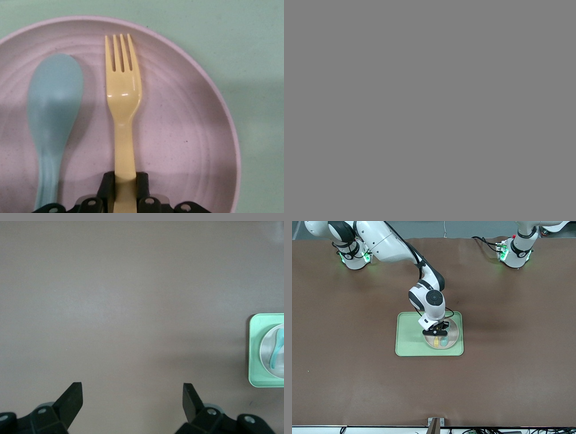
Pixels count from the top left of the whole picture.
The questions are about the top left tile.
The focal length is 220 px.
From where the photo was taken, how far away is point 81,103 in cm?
15.4

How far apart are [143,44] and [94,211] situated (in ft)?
0.346

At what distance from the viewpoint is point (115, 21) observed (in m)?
0.134

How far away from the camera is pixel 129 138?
5.92 inches

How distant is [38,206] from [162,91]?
0.125 metres

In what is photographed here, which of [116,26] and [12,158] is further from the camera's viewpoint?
[12,158]

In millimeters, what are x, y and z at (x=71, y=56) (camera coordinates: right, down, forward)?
(-48, -34, 145)

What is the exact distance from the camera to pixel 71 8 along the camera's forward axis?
0.154 meters

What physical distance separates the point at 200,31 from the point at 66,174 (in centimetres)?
14.4

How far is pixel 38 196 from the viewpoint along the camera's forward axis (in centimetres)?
15.7

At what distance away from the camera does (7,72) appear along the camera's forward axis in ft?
0.474

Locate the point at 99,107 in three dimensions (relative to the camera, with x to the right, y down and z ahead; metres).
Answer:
(-0.031, 0.001, 0.154)

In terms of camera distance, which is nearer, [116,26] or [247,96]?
[116,26]

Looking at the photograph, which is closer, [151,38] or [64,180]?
[151,38]

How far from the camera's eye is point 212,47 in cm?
15.5

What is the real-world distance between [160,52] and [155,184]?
3.78 inches

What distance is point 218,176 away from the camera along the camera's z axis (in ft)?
0.511
